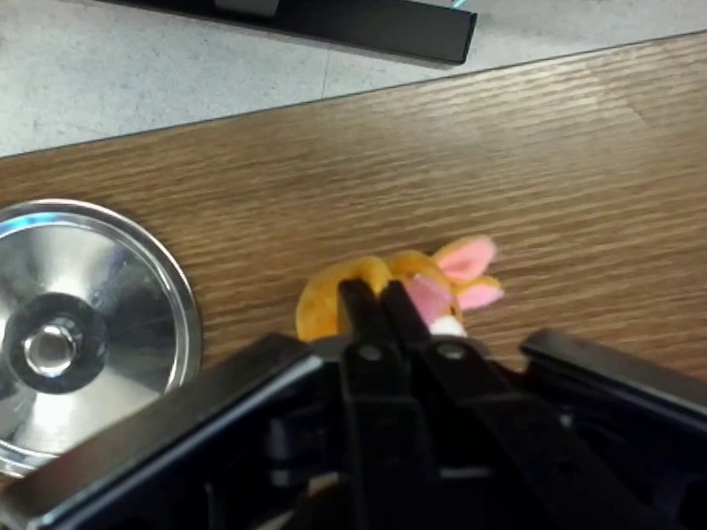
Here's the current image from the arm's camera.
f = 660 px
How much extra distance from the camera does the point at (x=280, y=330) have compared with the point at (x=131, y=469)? 15.9 cm.
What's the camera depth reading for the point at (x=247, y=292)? 24.1 cm.
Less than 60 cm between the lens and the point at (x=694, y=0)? No.
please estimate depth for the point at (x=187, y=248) 23.5 cm.
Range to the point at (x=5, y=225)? 22.2 cm.
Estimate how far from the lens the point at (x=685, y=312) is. 27.0 cm.
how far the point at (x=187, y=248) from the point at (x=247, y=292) 2.7 cm.
